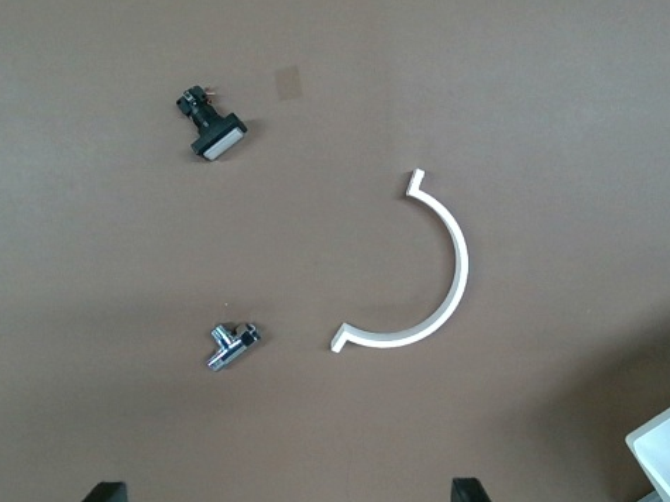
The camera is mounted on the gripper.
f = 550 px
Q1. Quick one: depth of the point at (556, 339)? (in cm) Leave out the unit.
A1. 55.6

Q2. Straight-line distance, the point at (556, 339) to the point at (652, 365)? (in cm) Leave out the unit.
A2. 10.6

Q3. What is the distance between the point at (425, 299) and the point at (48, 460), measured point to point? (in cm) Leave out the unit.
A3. 43.5

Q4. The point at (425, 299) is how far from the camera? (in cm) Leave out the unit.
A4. 55.1

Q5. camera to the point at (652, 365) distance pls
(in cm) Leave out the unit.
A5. 56.0

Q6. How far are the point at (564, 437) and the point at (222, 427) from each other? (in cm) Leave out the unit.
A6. 36.2

